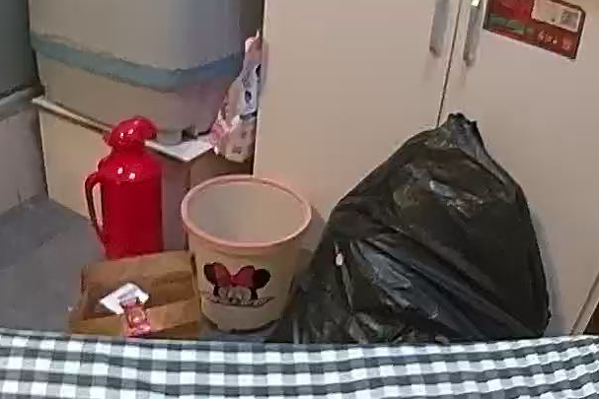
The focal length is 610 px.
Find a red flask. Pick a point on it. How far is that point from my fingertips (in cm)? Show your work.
Where the fingertips would meet: at (221, 391), depth ≈ 13.1 cm
Red flask: at (128, 187), depth ≈ 107.9 cm
Forward = object depth - fingertip depth = 107.9 - 13.1 = 94.8 cm
Right of the fingertips ≈ -16.8 cm
Down from the fingertips ≈ -11.5 cm
Straight-line distance = sqrt(forward^2 + right^2 + down^2) = sqrt(94.8^2 + (-16.8)^2 + (-11.5)^2) = 97.0 cm
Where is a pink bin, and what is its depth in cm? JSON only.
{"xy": [247, 266], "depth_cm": 104.5}
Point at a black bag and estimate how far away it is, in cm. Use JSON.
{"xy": [429, 236], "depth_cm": 85.5}
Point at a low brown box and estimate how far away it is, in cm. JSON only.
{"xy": [138, 296], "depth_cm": 87.7}
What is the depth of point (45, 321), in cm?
116.6
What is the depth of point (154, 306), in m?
0.863
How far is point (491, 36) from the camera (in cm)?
79.3
